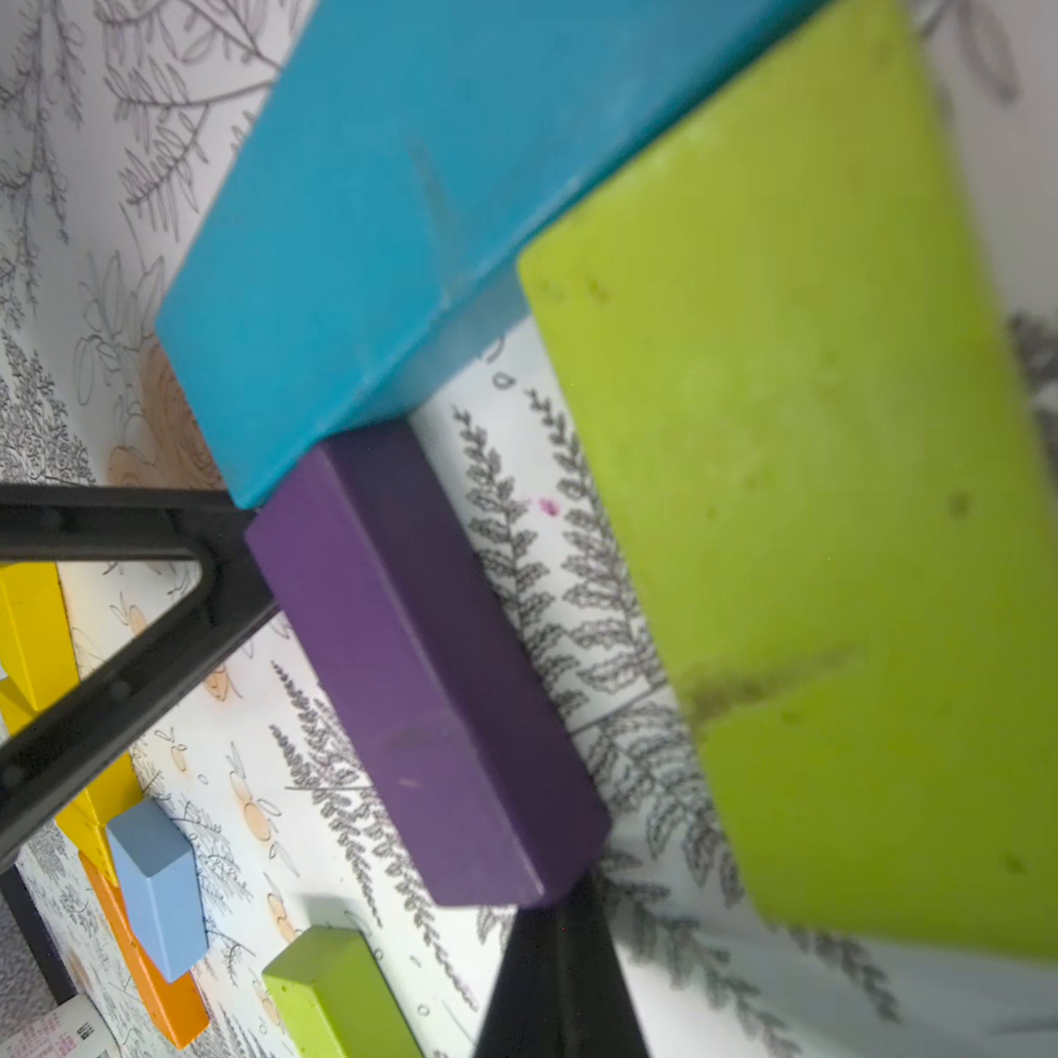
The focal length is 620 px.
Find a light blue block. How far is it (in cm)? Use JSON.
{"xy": [155, 856], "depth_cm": 20.5}
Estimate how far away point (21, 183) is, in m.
0.135
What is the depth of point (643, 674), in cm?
7.6
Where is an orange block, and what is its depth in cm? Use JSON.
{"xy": [186, 1014], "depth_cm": 26.6}
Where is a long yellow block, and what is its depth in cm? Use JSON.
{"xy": [764, 302], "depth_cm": 4.2}
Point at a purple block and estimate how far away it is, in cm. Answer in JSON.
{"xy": [358, 540], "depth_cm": 7.7}
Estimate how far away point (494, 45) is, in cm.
4.8
